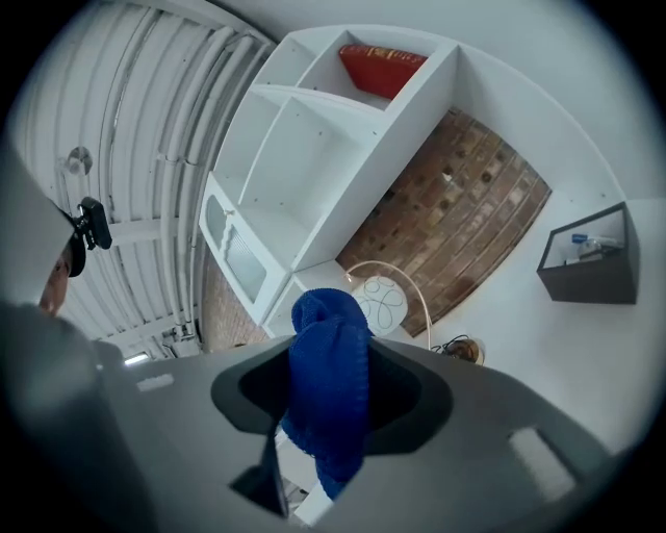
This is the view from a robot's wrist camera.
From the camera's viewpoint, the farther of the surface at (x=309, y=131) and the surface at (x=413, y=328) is the surface at (x=413, y=328).
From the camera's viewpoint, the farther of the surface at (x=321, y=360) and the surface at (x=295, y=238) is the surface at (x=295, y=238).
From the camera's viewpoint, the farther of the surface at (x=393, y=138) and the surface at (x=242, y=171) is the surface at (x=242, y=171).
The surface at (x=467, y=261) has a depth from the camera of 45 centimetres.
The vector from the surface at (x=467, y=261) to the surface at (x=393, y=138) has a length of 46 centimetres.
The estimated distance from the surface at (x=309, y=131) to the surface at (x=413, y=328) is 85 centimetres.
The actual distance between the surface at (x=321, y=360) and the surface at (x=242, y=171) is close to 90 centimetres.
